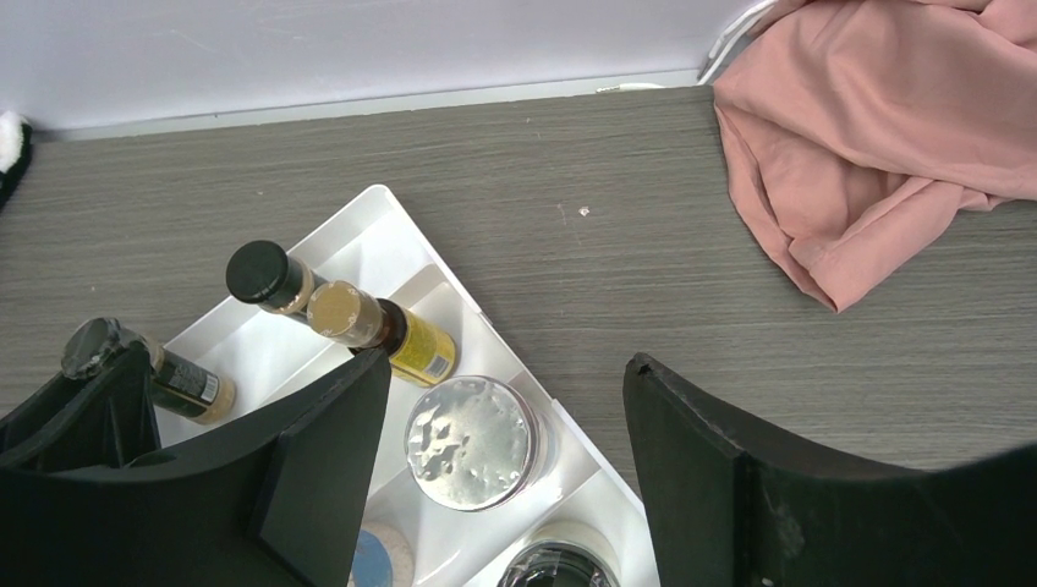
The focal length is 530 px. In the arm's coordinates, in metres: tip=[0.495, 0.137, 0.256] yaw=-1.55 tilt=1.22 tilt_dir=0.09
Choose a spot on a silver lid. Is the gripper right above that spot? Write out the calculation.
Silver lid: pixel (473, 439)
Going straight down, the gripper lands at: (561, 436)
Offset right in the picture ≈ -0.027 m
Offset up in the picture ≈ -0.013 m
Picture right, in the arm's axes = (cos(yaw), sin(yaw)) = (cos(-1.55), sin(-1.55)) = (0.021, -1.000)
Picture up, in the arm's axes = (-sin(yaw), cos(yaw)) = (1.000, 0.021)
Move = offset right × picture right + offset up × picture up = -0.027 × (0.021, -1.000) + (-0.013) × (1.000, 0.021) = (-0.014, 0.027) m
Target = tip + move = (0.495, 0.137) + (-0.014, 0.027) = (0.481, 0.164) m
Length of the move = √((-0.014)² + 0.027²) = 0.030 m
Lined up (within 0.02 m)? 0.030 ≥ 0.02, so no
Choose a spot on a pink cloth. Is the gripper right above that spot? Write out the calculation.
Pink cloth: pixel (876, 97)
Going straight down, the gripper lands at: (561, 436)
Offset right in the picture ≈ 0.206 m
Offset up in the picture ≈ 0.194 m
Picture right, in the arm's axes = (cos(yaw), sin(yaw)) = (cos(-1.55), sin(-1.55)) = (0.021, -1.000)
Picture up, in the arm's axes = (-sin(yaw), cos(yaw)) = (1.000, 0.021)
Move = offset right × picture right + offset up × picture up = 0.206 × (0.021, -1.000) + 0.194 × (1.000, 0.021) = (0.198, -0.202) m
Target = tip + move = (0.495, 0.137) + (0.198, -0.202) = (0.693, -0.065) m
Length of the move = √(0.198² + (-0.202)²) = 0.283 m
Lined up (within 0.02 m)? 0.283 ≥ 0.02, so no
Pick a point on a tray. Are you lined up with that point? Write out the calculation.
Tray: pixel (368, 250)
Going straight down, the gripper lands at: (561, 436)
Offset right in the picture ≈ -0.151 m
Offset up in the picture ≈ 0.148 m
Picture right, in the arm's axes = (cos(yaw), sin(yaw)) = (cos(-1.55), sin(-1.55)) = (0.021, -1.000)
Picture up, in the arm's axes = (-sin(yaw), cos(yaw)) = (1.000, 0.021)
Move = offset right × picture right + offset up × picture up = -0.151 × (0.021, -1.000) + 0.148 × (1.000, 0.021) = (0.145, 0.154) m
Target = tip + move = (0.495, 0.137) + (0.145, 0.154) = (0.640, 0.291) m
Length of the move = √(0.145² + 0.154²) = 0.212 m
Lined up (within 0.02 m)? 0.212 ≥ 0.02, so no
